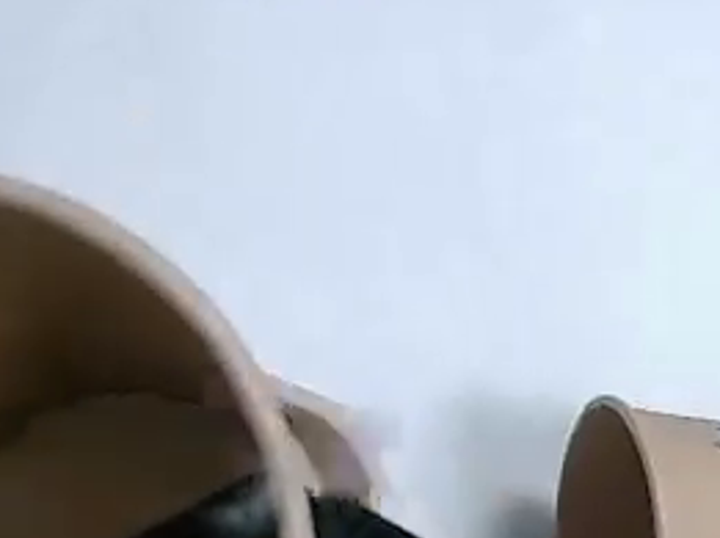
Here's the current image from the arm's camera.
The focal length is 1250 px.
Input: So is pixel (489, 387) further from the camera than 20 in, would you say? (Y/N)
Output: N
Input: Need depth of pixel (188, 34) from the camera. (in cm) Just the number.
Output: 39.5
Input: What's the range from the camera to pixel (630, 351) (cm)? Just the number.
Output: 35.5
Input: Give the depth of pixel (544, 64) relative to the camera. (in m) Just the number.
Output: 0.392
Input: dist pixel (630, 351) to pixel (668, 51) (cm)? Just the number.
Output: 10.0
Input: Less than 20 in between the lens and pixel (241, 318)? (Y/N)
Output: Y
